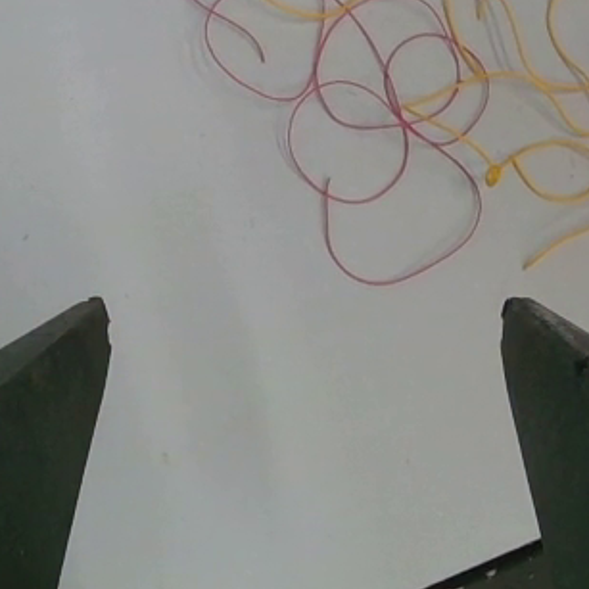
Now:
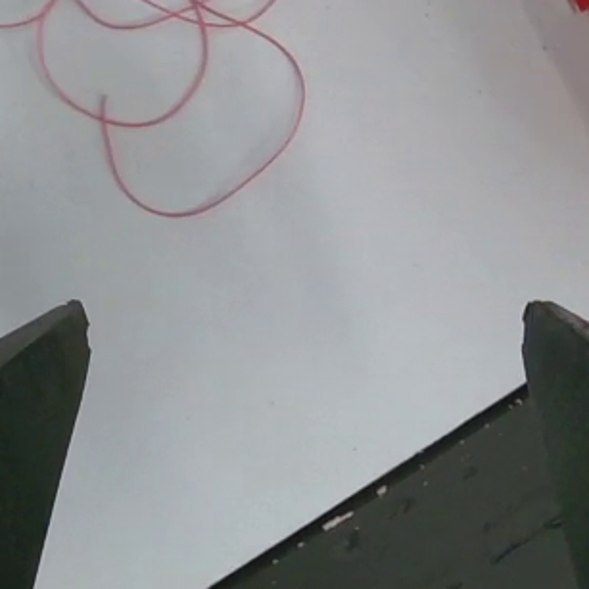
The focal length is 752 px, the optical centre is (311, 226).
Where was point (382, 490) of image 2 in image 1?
[492, 573]
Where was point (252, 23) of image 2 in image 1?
[444, 148]
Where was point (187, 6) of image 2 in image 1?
[397, 123]
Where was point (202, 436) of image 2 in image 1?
[344, 477]
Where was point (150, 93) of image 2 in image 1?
[359, 178]
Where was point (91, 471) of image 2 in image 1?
[242, 483]
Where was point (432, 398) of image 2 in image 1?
hidden
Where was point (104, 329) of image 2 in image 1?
[283, 356]
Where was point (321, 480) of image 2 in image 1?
[440, 548]
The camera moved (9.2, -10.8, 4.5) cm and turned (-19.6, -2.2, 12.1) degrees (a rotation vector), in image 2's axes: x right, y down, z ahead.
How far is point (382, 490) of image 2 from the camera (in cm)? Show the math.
In image 1: (492, 573)
Lens distortion: small
With the camera's turn undone = (492, 573) rotated by (19.6, 2.2, -12.1) degrees = (545, 254)
Parallax in y = 254 − 490 = -236 px
Pixels from centre = 254 − 226 = 28 px
Depth = (focal length × move down − pixels from centre × move ahead) / parallax = (752 × (-10.8) − 28 × 4.5) / (-236) = (-8121.6 − 126) / (-236) = -8247.6 / (-236) = 34.9 cm
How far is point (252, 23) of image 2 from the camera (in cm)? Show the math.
In image 1: (444, 148)
Lens distortion: small
With the camera's turn undone = (444, 148) rotated by (19.6, 2.2, -12.1) degrees = (439, -167)
Parallax in y = -167 − 23 = -190 px
Pixels from centre = -167 − 226 = -393 px
Depth = (focal length × move down − pixels from centre × move ahead) / parallax = (752 × (-10.8) − (-393) × 4.5) / (-190) = (-8121.6 − (-1768.5)) / (-190) = -6353.1 / (-190) = 33.4 cm
